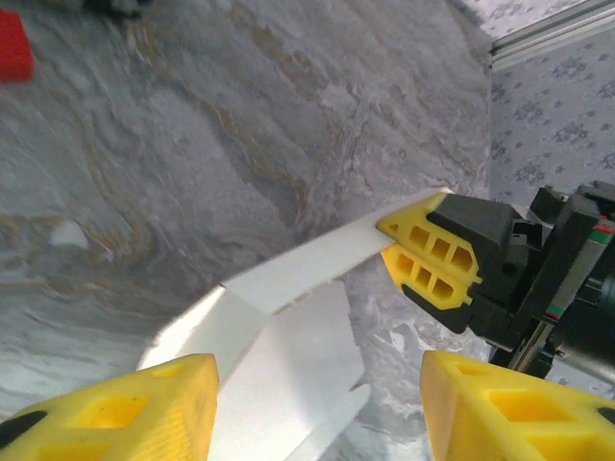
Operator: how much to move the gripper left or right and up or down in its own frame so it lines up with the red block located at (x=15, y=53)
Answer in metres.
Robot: 0.171 metres left, then 0.071 metres up
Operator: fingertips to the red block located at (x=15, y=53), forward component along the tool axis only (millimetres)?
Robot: 163 millimetres
